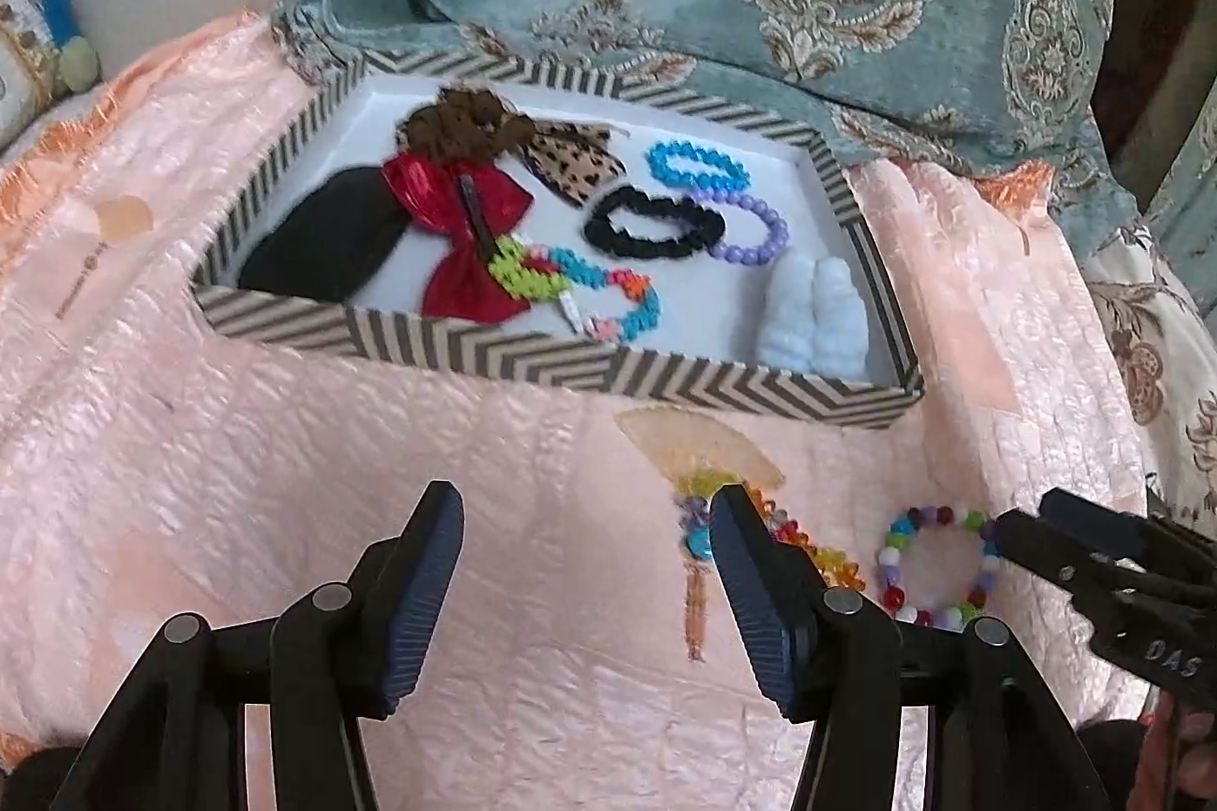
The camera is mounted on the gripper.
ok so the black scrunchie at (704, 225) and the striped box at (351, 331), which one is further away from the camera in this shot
black scrunchie
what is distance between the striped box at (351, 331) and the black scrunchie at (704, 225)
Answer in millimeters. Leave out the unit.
182
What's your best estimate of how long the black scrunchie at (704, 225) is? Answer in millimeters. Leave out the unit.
69
